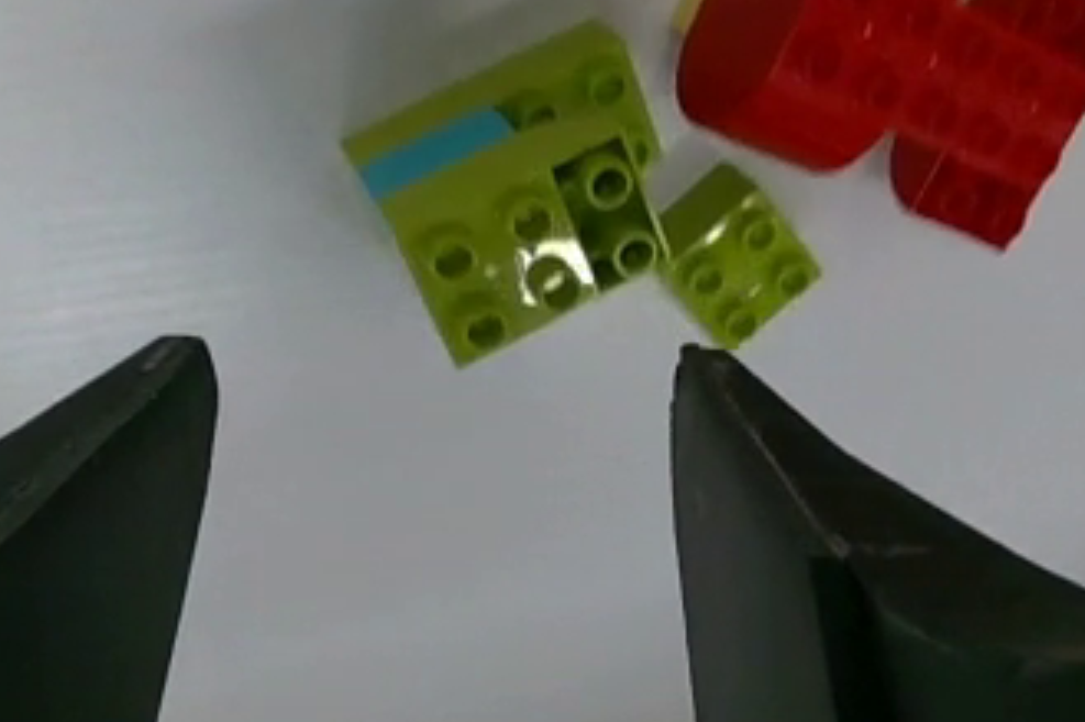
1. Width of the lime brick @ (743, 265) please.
About 0.030 m
